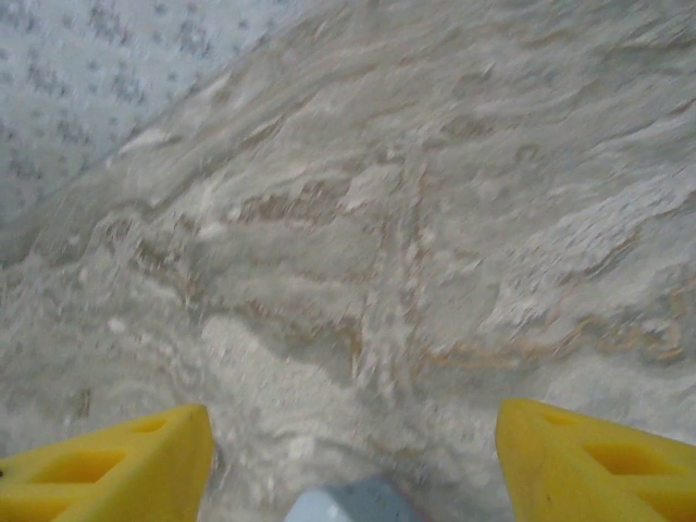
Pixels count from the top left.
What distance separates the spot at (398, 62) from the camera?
0.367 meters.
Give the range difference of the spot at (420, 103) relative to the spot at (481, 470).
0.098 meters.
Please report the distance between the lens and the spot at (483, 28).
0.332 meters.
